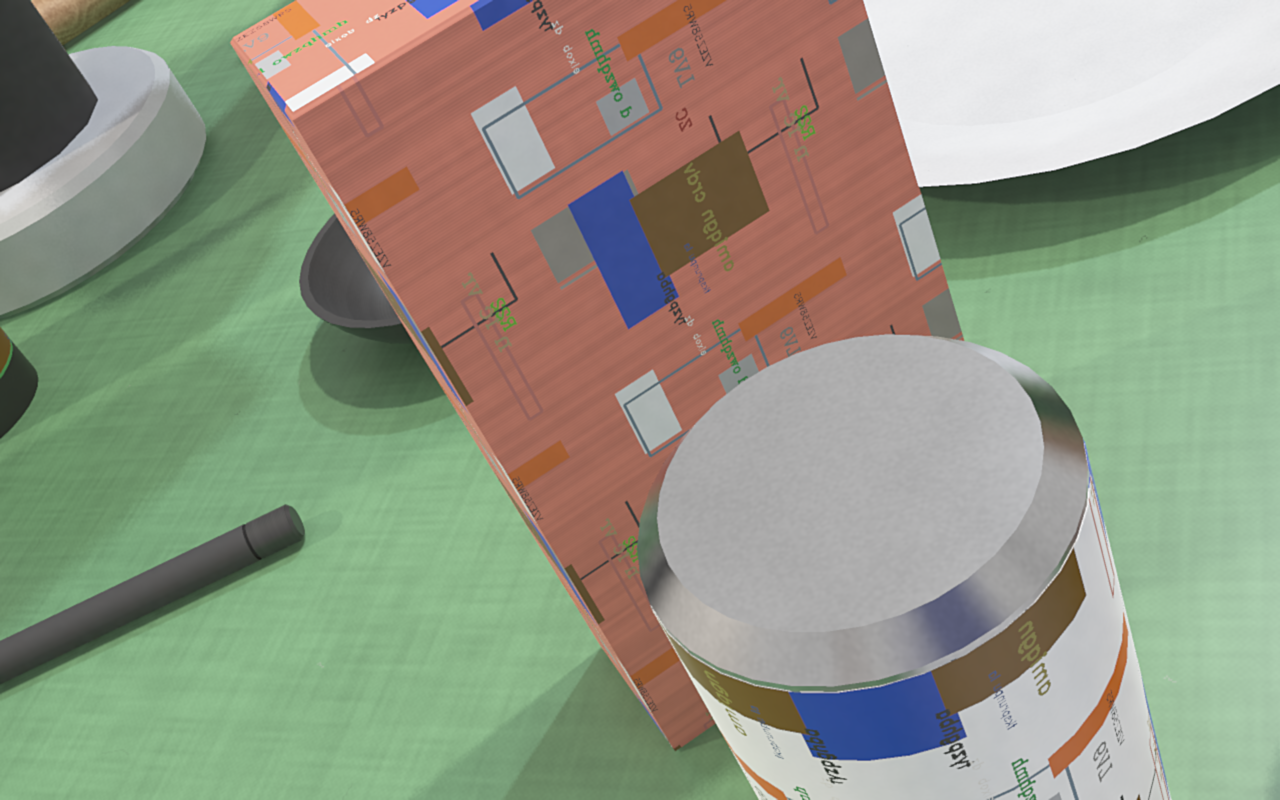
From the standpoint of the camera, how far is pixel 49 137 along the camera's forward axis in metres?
0.57

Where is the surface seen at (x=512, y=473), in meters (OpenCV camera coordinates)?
(-0.022, 0.013, 0.266)

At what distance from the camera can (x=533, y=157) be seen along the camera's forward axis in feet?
0.78

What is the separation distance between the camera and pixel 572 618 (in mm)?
360

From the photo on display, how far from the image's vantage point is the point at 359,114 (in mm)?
222

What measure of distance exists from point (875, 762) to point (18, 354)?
1.424ft

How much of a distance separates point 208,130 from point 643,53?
0.43 meters

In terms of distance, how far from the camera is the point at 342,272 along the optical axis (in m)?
0.48

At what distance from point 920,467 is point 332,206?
0.431 feet

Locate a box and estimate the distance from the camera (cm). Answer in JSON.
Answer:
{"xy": [608, 234], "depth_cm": 25.1}

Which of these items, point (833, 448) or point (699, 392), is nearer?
point (833, 448)

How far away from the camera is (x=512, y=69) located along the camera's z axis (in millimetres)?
229

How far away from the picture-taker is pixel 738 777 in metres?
0.31

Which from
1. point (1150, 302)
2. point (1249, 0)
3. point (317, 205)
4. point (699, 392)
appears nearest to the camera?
point (699, 392)

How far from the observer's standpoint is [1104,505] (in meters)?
0.33

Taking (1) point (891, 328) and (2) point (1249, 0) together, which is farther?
(2) point (1249, 0)

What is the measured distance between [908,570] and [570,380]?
0.11 m

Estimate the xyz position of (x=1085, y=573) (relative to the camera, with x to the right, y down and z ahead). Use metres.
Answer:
(0.048, 0.019, 0.165)
